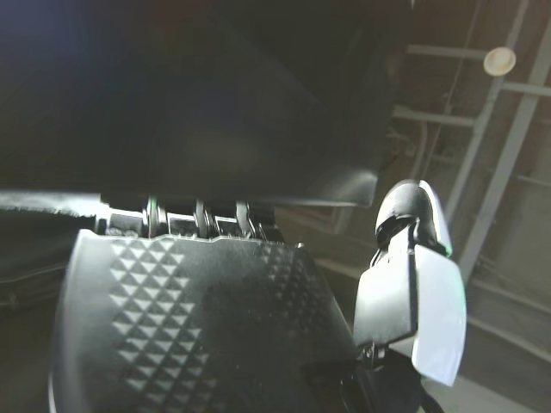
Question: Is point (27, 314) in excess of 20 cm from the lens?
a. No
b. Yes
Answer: b

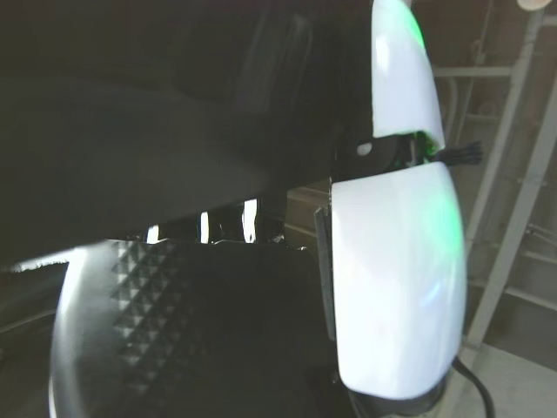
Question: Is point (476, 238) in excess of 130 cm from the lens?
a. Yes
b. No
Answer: a

